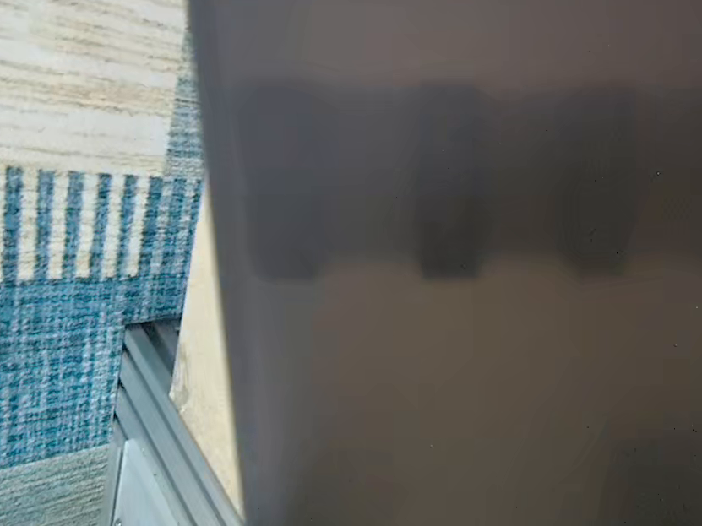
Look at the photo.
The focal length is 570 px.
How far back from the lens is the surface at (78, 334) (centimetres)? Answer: 44.2 centimetres
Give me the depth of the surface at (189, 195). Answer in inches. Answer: 16.9 inches
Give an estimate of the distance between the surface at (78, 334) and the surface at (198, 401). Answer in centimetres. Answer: 11.6 centimetres
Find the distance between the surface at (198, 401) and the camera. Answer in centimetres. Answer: 37.2 centimetres
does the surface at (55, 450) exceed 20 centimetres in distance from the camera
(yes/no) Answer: yes
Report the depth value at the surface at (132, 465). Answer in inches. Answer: 17.9 inches
